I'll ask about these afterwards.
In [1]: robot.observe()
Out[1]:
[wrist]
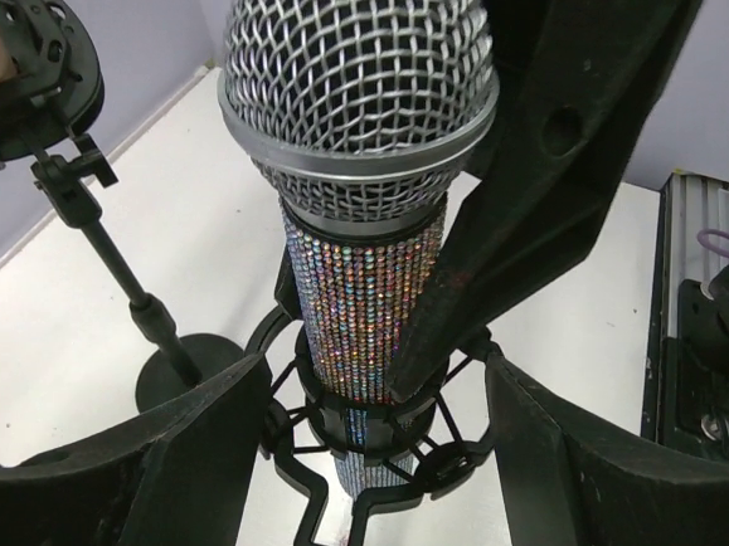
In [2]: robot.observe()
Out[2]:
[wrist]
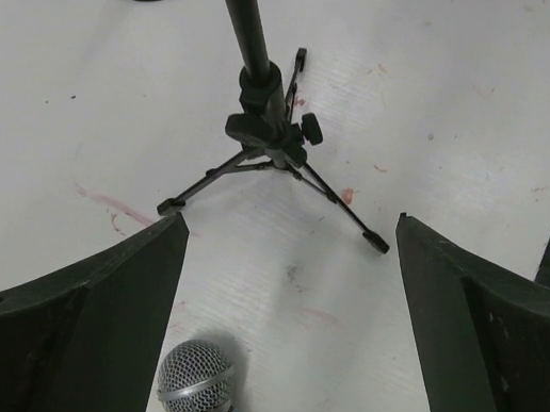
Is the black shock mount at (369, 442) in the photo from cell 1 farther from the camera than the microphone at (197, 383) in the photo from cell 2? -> No
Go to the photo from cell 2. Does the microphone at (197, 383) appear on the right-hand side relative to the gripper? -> No
